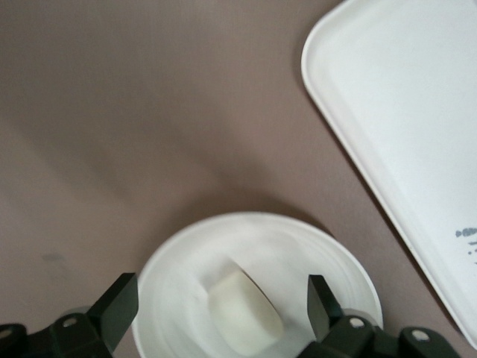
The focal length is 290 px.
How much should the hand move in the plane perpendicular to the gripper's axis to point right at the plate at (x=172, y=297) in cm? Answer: Left by 4.9 centimetres, down by 4.5 centimetres
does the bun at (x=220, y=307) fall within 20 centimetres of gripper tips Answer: Yes
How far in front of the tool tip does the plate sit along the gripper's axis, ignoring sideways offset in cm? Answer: 8.0 centimetres
